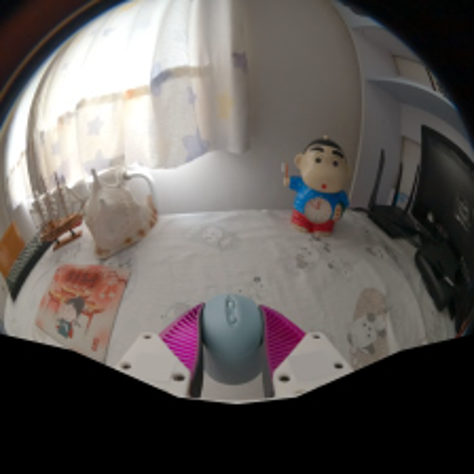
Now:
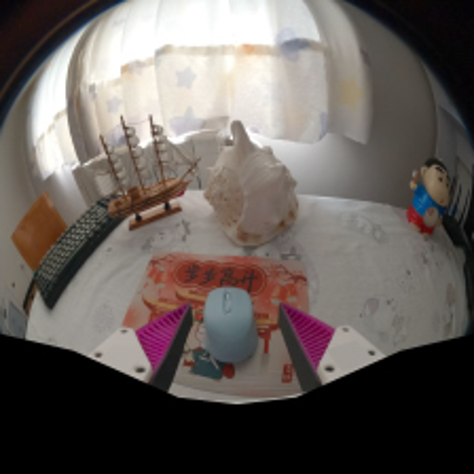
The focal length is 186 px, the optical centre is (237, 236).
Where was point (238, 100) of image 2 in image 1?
[126, 140]
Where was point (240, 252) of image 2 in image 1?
[97, 263]
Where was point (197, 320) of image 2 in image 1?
[65, 303]
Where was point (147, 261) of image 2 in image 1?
[55, 269]
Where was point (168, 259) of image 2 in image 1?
[63, 268]
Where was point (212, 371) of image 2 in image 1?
[64, 332]
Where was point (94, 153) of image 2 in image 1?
[42, 190]
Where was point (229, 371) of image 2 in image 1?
[71, 334]
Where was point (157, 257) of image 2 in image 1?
[60, 266]
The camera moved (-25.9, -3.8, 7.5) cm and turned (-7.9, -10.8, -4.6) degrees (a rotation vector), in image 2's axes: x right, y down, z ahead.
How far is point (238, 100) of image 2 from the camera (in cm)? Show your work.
Same point in image 1: (126, 140)
Lens distortion: too large to triangulate
Estimated depth ~ 42.1 cm
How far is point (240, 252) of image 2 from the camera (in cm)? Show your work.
Same point in image 1: (97, 263)
Lens distortion: too large to triangulate
Estimated depth ~ 30.8 cm
